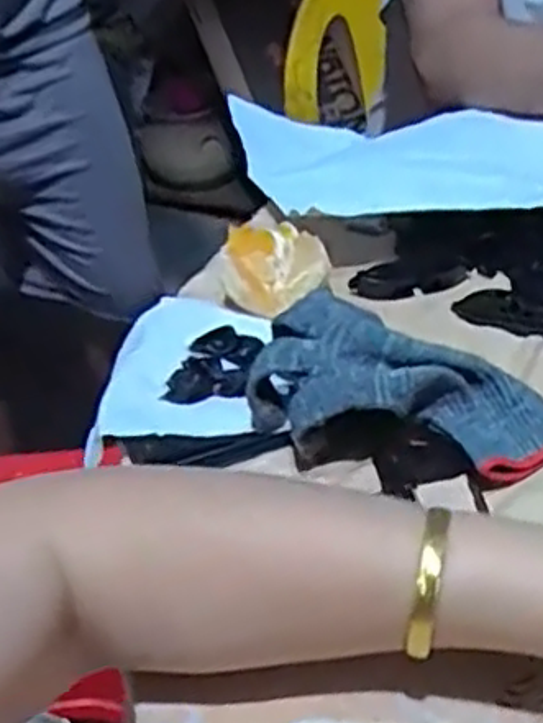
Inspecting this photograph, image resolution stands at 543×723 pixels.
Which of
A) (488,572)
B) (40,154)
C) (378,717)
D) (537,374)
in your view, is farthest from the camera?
(40,154)

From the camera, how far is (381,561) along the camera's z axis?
32.1 cm

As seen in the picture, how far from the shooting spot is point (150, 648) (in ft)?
1.059

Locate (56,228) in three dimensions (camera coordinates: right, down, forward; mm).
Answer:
(-262, -159, 1228)

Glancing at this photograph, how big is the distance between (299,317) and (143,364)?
102 mm

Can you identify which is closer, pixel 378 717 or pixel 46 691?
pixel 46 691

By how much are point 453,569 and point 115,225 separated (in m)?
0.985

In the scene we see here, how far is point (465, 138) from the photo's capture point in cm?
85.4

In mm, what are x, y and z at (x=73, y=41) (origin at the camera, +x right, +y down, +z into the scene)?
(-221, -359, 1155)

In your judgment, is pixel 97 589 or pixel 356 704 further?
pixel 356 704

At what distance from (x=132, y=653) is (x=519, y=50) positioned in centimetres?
74.8

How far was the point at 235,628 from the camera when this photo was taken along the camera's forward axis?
32.3cm

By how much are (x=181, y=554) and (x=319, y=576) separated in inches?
1.91

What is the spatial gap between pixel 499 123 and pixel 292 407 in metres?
0.518

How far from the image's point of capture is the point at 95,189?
120.0 cm

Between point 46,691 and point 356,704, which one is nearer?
point 46,691

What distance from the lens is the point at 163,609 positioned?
0.320m

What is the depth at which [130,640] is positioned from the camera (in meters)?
0.321

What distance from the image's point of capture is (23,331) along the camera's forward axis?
135.5 centimetres

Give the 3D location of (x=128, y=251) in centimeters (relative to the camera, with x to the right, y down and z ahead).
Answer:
(-17.9, -13.6, 125.4)

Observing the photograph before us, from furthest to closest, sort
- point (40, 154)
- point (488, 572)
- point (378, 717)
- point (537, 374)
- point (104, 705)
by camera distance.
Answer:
point (40, 154) > point (104, 705) > point (537, 374) > point (378, 717) > point (488, 572)

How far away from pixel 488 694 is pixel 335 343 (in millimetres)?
193

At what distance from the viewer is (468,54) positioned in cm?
94.6
